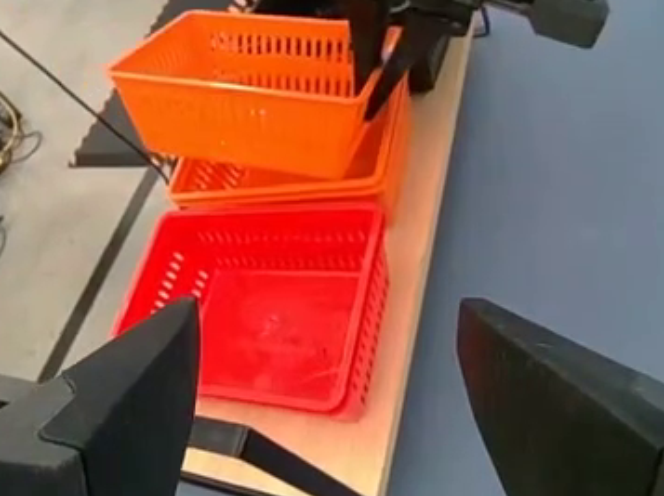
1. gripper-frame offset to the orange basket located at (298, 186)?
Right: 0.3 centimetres, down: 4.1 centimetres, forward: 24.1 centimetres
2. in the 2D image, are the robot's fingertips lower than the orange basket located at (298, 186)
Yes
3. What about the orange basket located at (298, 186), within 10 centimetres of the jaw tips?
No
